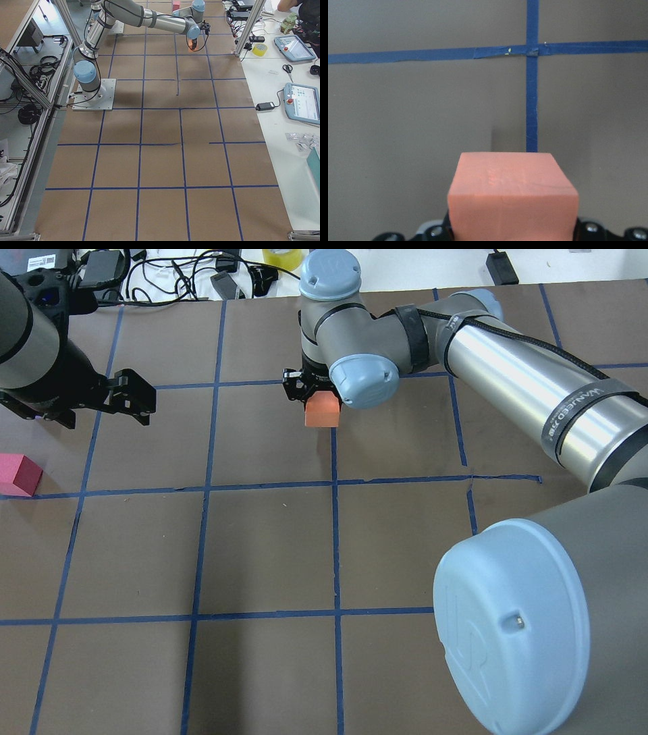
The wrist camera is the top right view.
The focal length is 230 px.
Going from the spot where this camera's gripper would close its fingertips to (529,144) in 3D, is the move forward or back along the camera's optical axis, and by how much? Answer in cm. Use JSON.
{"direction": "forward", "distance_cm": 4.6}

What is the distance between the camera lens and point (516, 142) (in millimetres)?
207

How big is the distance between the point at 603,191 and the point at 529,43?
0.144 meters

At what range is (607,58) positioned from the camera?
0.638ft

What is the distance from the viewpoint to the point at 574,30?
195mm

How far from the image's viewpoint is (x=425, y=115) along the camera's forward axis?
8.38 inches

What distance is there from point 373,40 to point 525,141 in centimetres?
16.6

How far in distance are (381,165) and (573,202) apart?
182 millimetres

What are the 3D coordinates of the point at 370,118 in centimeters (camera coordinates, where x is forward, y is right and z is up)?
(21.8, -11.1, 0.3)

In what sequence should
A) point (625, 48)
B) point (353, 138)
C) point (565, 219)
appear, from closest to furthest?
point (565, 219) < point (625, 48) < point (353, 138)

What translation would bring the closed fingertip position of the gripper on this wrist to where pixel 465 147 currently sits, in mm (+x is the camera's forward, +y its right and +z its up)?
(51, -34, 34)

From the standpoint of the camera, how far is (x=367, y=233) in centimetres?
22.7

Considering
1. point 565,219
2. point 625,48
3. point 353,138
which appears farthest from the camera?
point 353,138

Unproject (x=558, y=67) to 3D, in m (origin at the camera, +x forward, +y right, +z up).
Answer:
(0.199, 0.060, 0.046)

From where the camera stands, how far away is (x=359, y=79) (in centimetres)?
21.6

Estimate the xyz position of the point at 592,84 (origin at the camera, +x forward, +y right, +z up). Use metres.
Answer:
(0.197, 0.088, 0.031)

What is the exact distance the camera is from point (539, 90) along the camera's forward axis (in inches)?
7.94

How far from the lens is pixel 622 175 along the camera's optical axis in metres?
0.201

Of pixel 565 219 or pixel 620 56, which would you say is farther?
pixel 620 56

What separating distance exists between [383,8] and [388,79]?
6.3cm

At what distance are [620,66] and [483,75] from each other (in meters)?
0.116

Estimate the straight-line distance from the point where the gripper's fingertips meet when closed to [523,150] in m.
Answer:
0.059

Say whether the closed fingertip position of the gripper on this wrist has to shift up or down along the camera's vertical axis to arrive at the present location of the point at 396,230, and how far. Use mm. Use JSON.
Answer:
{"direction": "down", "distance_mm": 48}

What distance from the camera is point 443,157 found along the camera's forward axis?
21.4 cm

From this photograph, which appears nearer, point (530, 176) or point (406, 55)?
point (530, 176)

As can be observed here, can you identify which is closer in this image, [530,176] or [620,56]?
[530,176]

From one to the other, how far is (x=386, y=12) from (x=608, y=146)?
229 mm
